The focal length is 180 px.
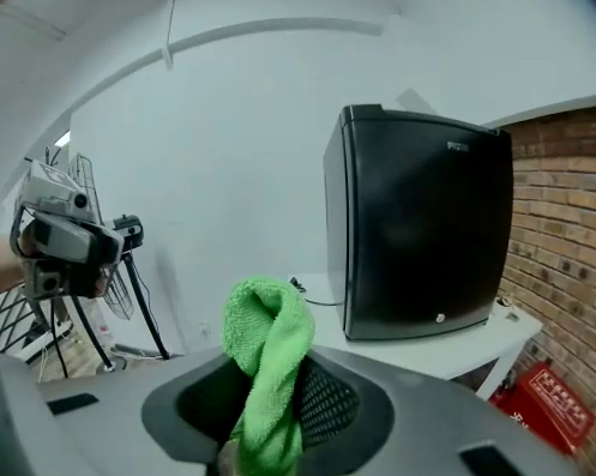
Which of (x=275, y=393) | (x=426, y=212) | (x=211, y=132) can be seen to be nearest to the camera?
(x=275, y=393)

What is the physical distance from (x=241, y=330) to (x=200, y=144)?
1.023 metres

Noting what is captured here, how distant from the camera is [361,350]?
0.367 meters

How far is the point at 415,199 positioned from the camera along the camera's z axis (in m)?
0.304

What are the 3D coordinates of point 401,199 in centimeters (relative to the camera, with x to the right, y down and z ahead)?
(18.2, -6.9, 30.6)

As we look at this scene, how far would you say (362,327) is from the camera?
1.205ft

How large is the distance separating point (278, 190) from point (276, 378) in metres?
0.875

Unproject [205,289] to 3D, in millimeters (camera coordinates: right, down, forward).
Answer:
(-533, 296, 935)

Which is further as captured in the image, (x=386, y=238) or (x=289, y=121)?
(x=289, y=121)

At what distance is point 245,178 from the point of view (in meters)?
0.862

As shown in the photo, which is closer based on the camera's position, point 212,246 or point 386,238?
point 386,238

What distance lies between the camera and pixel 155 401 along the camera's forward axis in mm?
32

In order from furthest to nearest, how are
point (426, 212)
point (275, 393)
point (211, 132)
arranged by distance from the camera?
1. point (211, 132)
2. point (426, 212)
3. point (275, 393)

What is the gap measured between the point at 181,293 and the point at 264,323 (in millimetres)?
1126

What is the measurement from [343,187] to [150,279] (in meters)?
1.206

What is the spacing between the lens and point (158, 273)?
2.951ft

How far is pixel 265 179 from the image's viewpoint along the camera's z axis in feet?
2.862

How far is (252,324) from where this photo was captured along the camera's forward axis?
0.080 metres

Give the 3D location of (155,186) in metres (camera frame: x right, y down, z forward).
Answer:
(-0.782, -0.312, 0.820)

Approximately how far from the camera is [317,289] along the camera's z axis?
2.263 ft

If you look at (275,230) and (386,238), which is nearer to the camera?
(386,238)

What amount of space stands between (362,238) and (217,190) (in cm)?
78.4

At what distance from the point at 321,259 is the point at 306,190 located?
0.363 m
